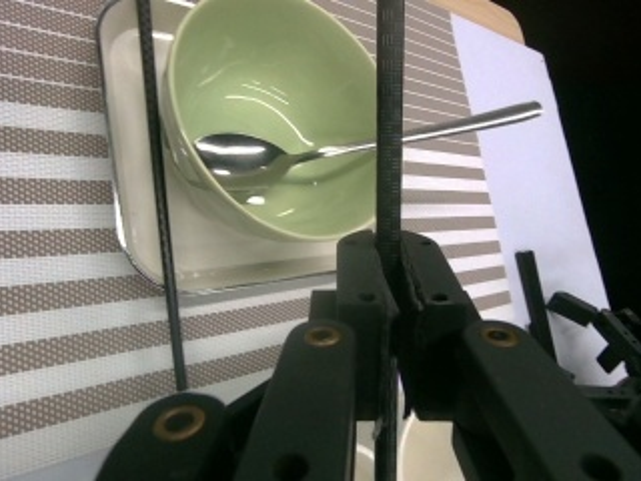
quick q: the pale green ceramic bowl at <257, 111> under 0.1 meters from the cam?
a. No
b. Yes
Answer: a.
Depth to the spot at pixel <41, 197>, please.
a. 0.190 meters
b. 0.406 meters
Answer: a.
is the spot at pixel <635, 201> nearer to camera compared to the spot at pixel <55, 425>
a. Yes
b. No
Answer: b.
